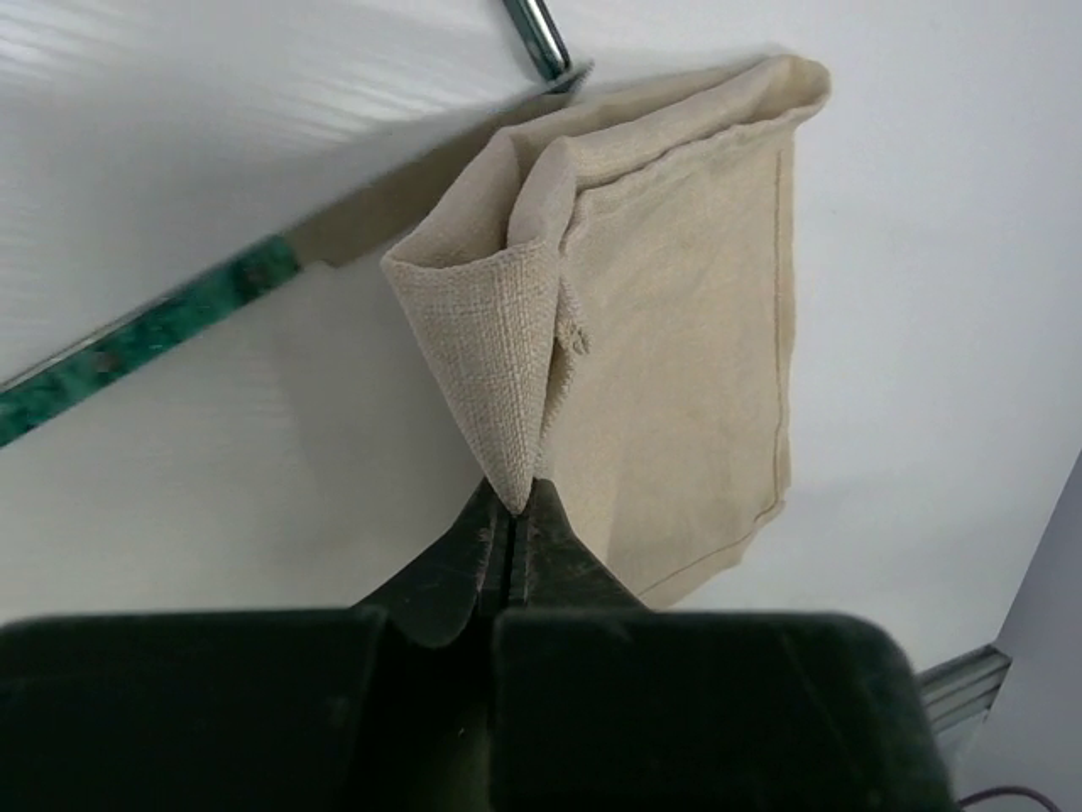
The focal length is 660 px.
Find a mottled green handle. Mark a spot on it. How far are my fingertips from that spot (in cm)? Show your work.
Where the fingertips would meet: at (519, 487), depth ≈ 14.9 cm
Mottled green handle: at (46, 389), depth ≈ 17.4 cm
Forward = object depth - fingertip depth = 17.4 - 14.9 = 2.5 cm
Right of the fingertips ≈ -12.7 cm
Down from the fingertips ≈ -2.3 cm
Distance = √(forward² + right² + down²) = √(2.5² + (-12.7)² + (-2.3)²) = 13.1 cm
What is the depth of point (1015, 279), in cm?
44.0
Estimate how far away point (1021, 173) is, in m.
0.397
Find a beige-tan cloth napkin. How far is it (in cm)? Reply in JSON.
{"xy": [595, 283], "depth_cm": 23.7}
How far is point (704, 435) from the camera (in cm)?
31.2
